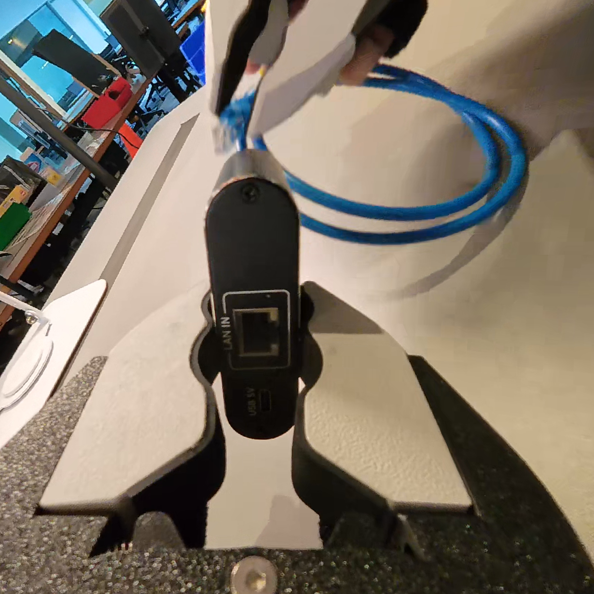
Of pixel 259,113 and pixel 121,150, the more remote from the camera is pixel 121,150.
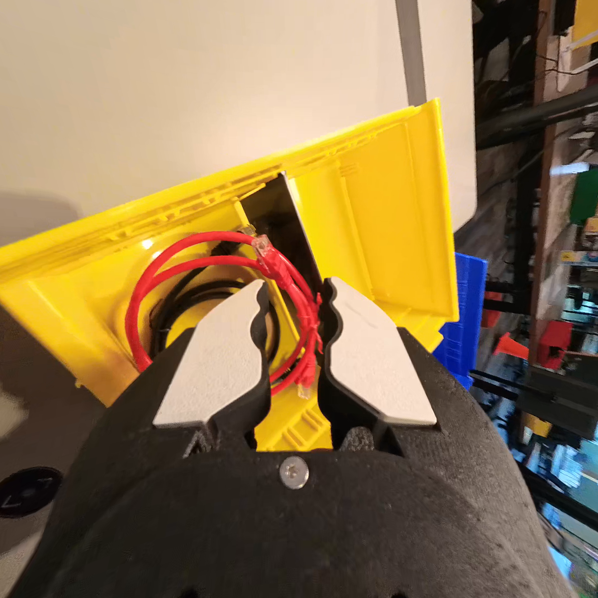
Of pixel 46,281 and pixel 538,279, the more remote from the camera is pixel 538,279.
